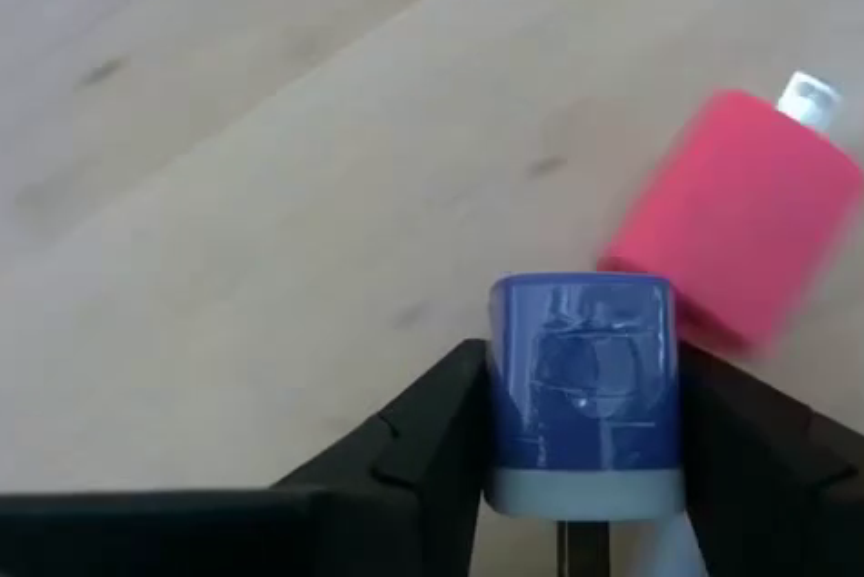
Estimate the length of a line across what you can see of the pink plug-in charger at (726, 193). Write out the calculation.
True span: about 3.3 cm
Edges: (670, 156), (826, 258)
Apparent span = sqrt((826 - 670)^2 + (258 - 156)^2) = 186 px
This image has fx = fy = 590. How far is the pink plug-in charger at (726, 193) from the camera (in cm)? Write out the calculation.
Depth = focal length * true span / apparent span = 590 * 3.3 / 186 = 10.5 cm
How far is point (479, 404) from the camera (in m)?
0.088
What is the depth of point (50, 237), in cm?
14.3
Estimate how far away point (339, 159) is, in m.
0.145
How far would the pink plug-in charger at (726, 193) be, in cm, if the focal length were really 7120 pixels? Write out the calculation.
Depth = focal length * true span / apparent span = 7120 * 3.3 / 186 = 126.3 cm
